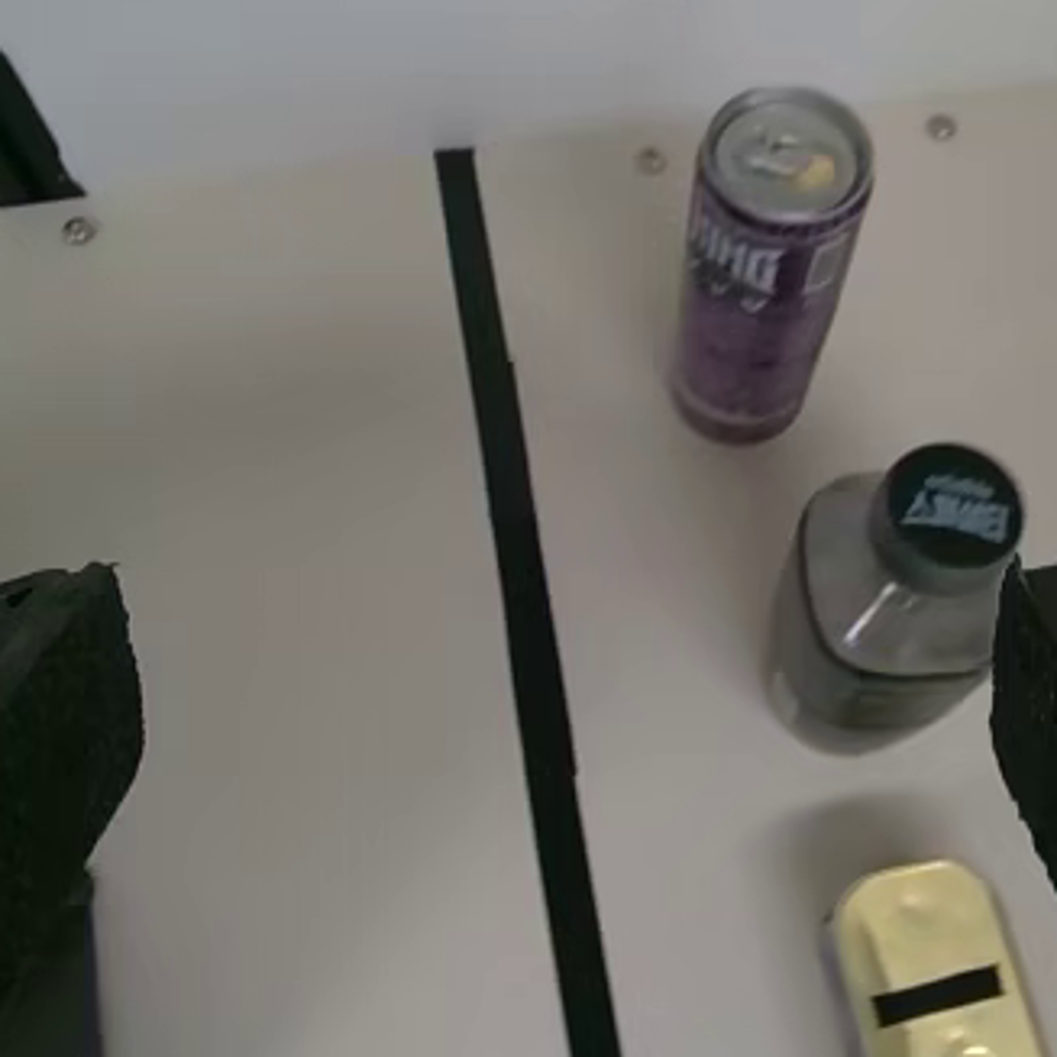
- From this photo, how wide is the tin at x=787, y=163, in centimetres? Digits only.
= 5.3
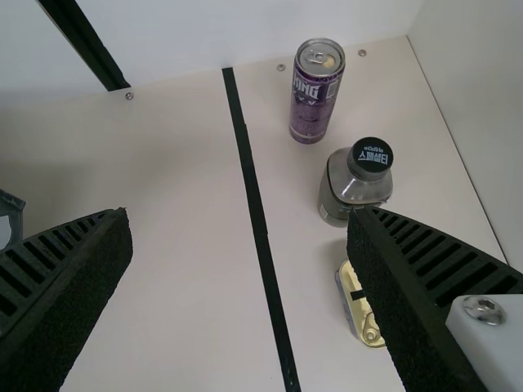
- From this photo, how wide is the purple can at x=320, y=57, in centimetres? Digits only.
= 5.2
